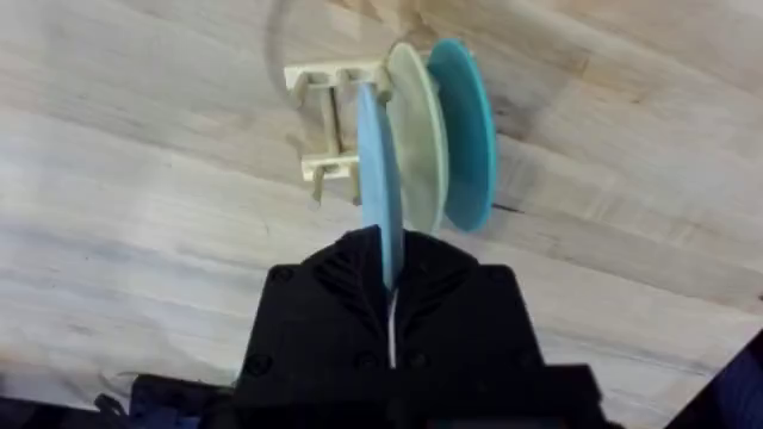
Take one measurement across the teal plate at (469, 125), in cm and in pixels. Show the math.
Physical span ≈ 10.1 cm
Edge pixels: (454, 40), (477, 228)
Span in the image = √((477 − 454)² + (228 − 40)²) = 189 px
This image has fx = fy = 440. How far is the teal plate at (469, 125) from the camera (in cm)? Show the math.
Distance from the camera = focal length × physical span ÷ span in the image = 440 × 10.1 ÷ 189 = 23.5 cm
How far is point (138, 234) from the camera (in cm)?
35.2
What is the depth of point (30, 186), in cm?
32.7
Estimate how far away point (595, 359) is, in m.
0.461
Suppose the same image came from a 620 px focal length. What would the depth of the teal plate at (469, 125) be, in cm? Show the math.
Distance from the camera = focal length × physical span ÷ span in the image = 620 × 10.1 ÷ 189 = 33.1 cm
